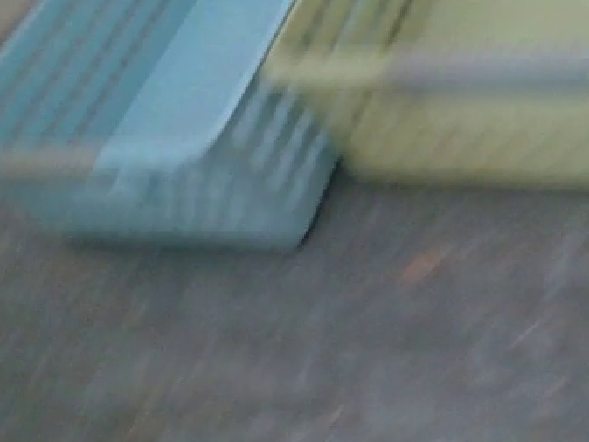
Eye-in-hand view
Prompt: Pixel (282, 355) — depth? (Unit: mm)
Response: roughly 308 mm

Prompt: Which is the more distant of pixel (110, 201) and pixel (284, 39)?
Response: pixel (110, 201)

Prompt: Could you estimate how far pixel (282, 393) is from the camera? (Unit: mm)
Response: roughly 295 mm

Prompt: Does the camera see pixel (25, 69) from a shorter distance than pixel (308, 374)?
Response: no

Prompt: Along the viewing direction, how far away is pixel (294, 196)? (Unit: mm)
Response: roughly 326 mm

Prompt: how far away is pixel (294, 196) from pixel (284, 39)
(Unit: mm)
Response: roughly 70 mm

